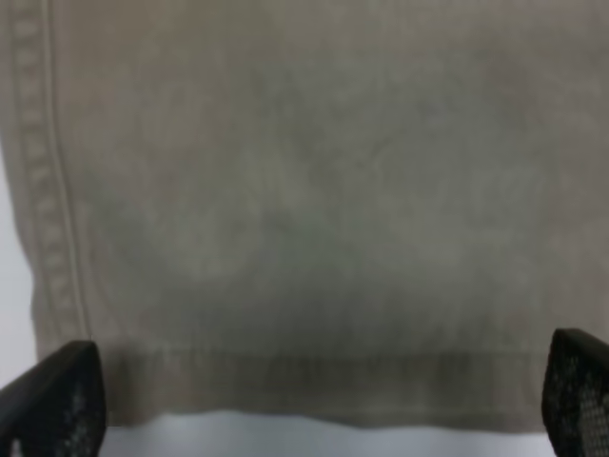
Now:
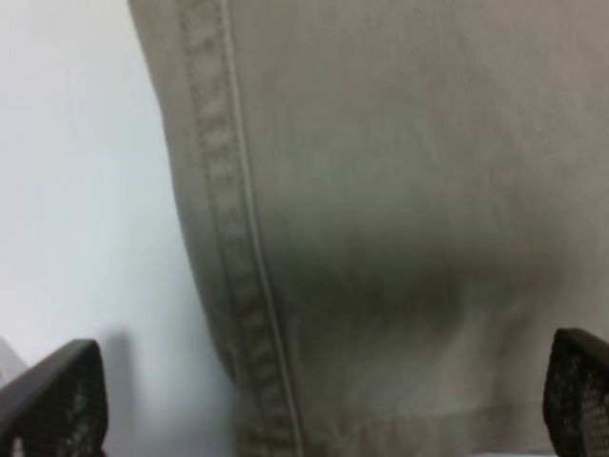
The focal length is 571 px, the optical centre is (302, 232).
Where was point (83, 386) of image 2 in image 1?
on the gripper
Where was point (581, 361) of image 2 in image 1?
on the gripper
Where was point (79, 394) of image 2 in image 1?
on the gripper
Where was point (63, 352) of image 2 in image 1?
on the gripper
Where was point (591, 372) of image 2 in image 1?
on the gripper
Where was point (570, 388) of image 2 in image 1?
on the gripper
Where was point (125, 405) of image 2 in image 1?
out of view
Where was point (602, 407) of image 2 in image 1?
on the gripper
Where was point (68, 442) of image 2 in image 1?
on the gripper
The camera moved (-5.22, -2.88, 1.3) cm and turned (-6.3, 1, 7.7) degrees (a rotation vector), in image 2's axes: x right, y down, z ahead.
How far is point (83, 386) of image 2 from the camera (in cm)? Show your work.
In image 1: it moves with the camera, so can't triangulate
Estimated depth ≈ 10.8 cm
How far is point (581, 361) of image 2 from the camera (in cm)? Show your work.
In image 1: it moves with the camera, so can't triangulate
Estimated depth ≈ 10.6 cm
